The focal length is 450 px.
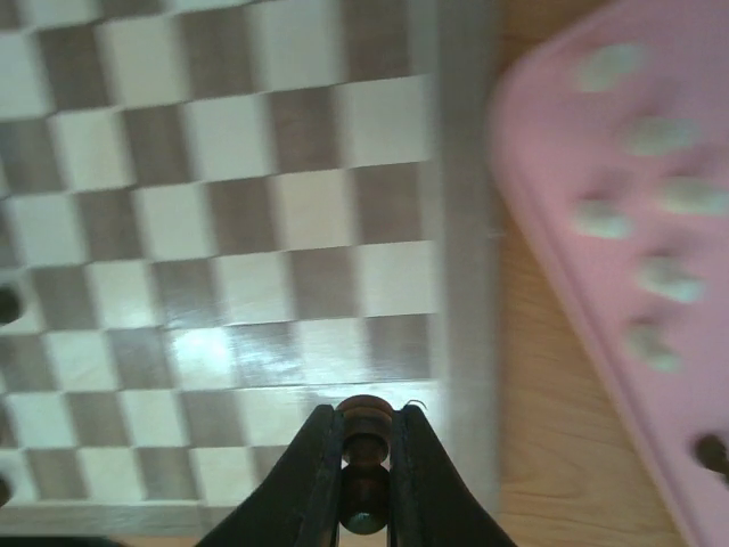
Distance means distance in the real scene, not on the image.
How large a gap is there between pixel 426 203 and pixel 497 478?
0.437 ft

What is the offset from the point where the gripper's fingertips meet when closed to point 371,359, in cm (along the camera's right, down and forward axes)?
(0.2, 0.4, 9.8)

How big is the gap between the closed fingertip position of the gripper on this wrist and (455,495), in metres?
0.038

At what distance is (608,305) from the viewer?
201 mm

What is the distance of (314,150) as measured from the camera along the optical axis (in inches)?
6.77

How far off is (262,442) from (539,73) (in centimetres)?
19.8

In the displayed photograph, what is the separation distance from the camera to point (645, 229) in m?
0.191

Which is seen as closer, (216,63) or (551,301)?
(216,63)

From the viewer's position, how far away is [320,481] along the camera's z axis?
65 millimetres

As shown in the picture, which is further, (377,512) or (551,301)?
(551,301)

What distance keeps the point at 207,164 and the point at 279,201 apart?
32mm

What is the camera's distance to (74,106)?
0.174 meters

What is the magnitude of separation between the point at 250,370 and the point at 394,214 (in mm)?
94

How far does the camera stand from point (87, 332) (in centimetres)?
20.0

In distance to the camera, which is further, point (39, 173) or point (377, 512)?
point (39, 173)

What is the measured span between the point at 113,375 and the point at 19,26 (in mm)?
146

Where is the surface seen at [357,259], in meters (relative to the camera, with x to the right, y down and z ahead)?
(-0.003, -0.005, 0.182)

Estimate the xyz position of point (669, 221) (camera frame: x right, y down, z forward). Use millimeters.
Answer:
(131, -22, 190)

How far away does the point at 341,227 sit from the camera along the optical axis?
179 mm

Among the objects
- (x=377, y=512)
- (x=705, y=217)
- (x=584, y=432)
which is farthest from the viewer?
(x=584, y=432)

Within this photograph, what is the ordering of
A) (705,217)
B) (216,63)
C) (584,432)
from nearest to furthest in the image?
(216,63) → (705,217) → (584,432)

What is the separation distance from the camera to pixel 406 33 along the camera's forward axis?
0.527 ft

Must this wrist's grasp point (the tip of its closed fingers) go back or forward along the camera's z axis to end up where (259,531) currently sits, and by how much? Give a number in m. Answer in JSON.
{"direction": "back", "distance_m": 0.044}

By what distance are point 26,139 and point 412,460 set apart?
20.0 centimetres

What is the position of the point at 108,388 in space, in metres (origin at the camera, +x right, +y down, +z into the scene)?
(-0.120, 0.054, 0.207)

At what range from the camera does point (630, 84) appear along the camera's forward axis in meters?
0.175

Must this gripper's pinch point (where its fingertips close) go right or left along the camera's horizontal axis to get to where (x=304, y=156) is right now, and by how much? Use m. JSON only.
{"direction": "left", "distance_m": 0.024}
